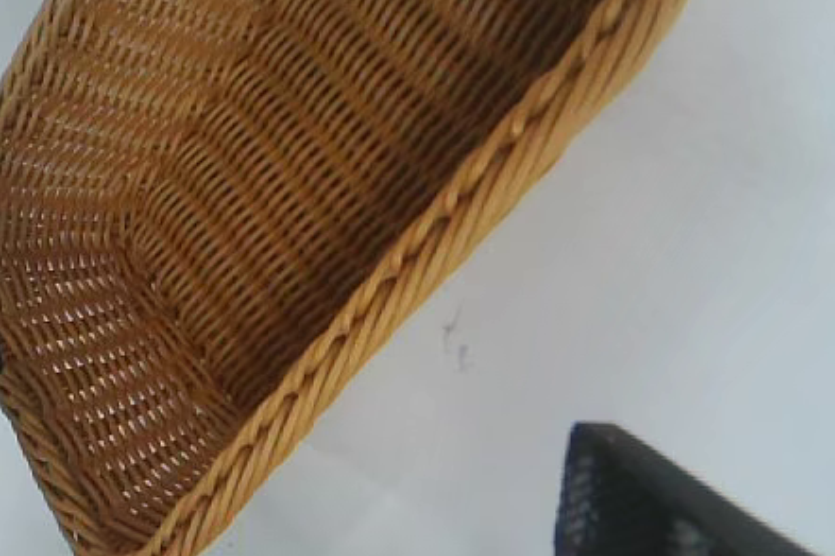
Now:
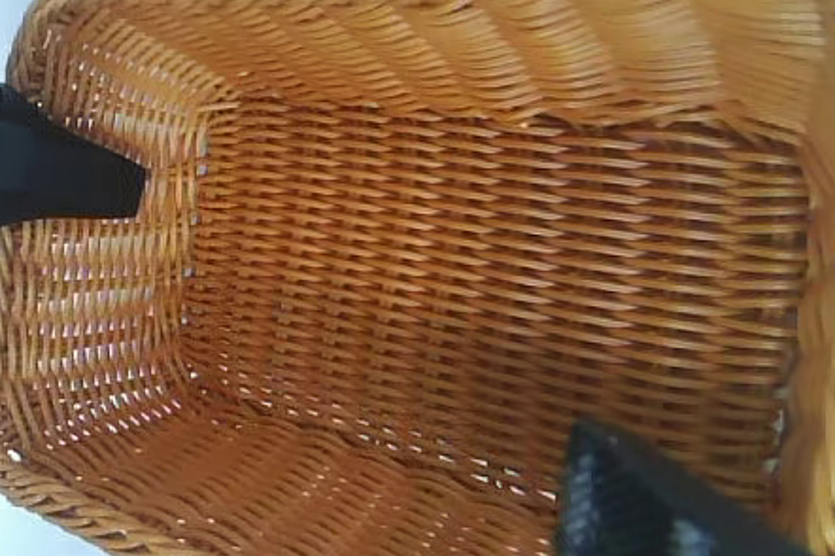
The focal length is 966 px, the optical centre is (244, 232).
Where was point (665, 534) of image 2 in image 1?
on the gripper
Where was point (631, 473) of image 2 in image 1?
on the gripper
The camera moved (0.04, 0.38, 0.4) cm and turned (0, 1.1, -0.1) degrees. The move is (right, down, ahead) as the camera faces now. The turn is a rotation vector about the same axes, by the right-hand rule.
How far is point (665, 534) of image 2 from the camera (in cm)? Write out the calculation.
Match in image 1: it moves with the camera, so can't triangulate
Depth: about 9.6 cm
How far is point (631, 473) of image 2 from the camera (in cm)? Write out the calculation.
Match in image 1: it moves with the camera, so can't triangulate
Depth: about 10.3 cm
